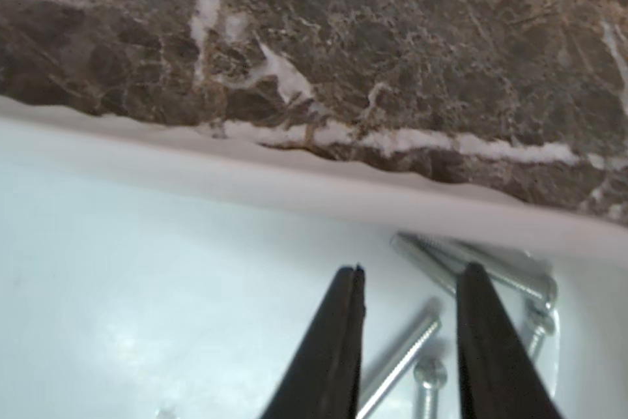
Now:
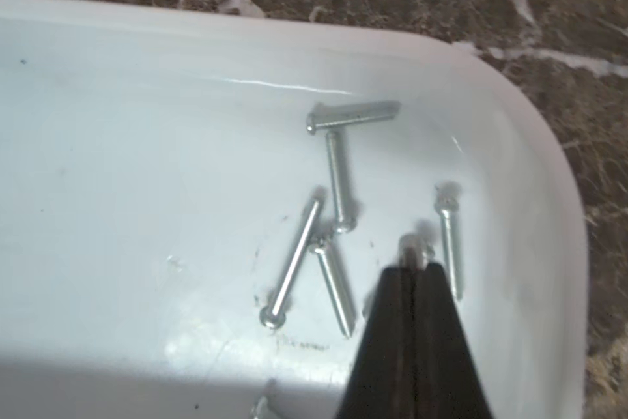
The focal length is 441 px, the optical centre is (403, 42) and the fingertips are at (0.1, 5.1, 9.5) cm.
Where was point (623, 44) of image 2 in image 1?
out of view
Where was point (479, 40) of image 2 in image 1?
[577, 143]
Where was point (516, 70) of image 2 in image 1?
[617, 184]
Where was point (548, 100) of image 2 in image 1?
out of view
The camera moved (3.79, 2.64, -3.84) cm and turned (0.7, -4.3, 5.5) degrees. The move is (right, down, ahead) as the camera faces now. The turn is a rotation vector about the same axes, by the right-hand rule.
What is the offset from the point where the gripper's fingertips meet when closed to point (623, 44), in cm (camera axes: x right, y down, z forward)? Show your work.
In image 1: out of view, so can't triangulate
Depth ≈ 17.3 cm
Right of the camera = (x − centre x) × depth ÷ focal length = (623 − 403) × 17.3 ÷ 441 = 8.6 cm
Down from the camera = (y − centre y) × depth ÷ focal length = (44 − 42) × 17.3 ÷ 441 = 0.1 cm
Offset = (right, down, depth) − fingertips = (8.6, 0.1, 17.3) − (0.1, 5.1, 9.5) = (8.5, -5.0, 7.8) cm
Between the fingers? no
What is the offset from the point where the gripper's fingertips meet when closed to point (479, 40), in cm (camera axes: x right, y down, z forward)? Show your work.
In image 1: (577, 143)
Lens distortion: small
Without the rotation = (577, 143) rotated by (-0.7, 4.3, -5.5) degrees = (627, 133)
Disparity in x = 627 − 479 = 148 px
Pixels from centre = 627 − 403 = 224 px
Depth = (focal length × move right − pixels from centre × move ahead) ÷ disparity = (441 × 3.79 − 224 × (-3.84)) ÷ 148 = (1671.39 − (-860.16)) ÷ 148 = 2531.55 ÷ 148 = 17.1 cm
Right of the camera = (x − centre x) × depth ÷ focal length = (479 − 403) × 17.1 ÷ 441 = 2.9 cm
Down from the camera = (y − centre y) × depth ÷ focal length = (40 − 42) × 17.1 ÷ 441 = -0.1 cm
Offset = (right, down, depth) − fingertips = (2.9, -0.1, 17.1) − (0.1, 5.1, 9.5) = (2.8, -5.2, 7.6) cm
Between the fingers? no
